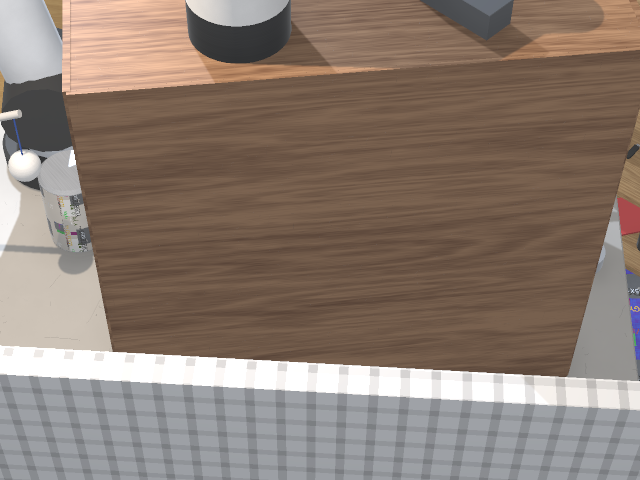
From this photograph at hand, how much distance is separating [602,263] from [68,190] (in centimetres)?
64.0

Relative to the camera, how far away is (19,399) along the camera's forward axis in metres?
0.762

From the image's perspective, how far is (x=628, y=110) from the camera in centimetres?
114.4

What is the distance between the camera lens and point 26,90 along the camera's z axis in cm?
152.2

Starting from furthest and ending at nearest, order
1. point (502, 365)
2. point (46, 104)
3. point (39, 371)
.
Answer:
point (46, 104) > point (502, 365) > point (39, 371)

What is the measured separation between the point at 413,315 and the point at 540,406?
0.603m

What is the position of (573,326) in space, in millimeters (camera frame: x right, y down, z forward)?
(271, 93, 1387)

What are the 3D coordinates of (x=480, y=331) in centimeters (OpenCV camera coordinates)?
(17.0, 9.7, 137.2)

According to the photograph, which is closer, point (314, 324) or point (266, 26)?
point (266, 26)

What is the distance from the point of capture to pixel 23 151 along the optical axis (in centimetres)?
139.1

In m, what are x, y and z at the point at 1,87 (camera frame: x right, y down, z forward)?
(-0.494, -0.237, 2.008)

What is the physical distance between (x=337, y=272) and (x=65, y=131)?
1.573 feet

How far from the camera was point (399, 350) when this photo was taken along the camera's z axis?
138.0 centimetres

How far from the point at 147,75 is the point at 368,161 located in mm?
215

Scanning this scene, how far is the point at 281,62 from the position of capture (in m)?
1.077

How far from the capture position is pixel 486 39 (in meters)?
1.095

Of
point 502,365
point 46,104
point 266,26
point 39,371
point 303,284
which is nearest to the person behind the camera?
point 39,371

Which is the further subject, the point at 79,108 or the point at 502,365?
the point at 502,365

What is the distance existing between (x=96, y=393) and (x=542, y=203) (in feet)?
1.958

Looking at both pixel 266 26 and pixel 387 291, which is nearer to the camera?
pixel 266 26

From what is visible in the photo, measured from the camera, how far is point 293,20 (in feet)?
3.647

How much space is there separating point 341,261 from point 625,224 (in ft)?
5.116

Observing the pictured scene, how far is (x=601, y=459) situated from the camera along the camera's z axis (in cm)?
77.2
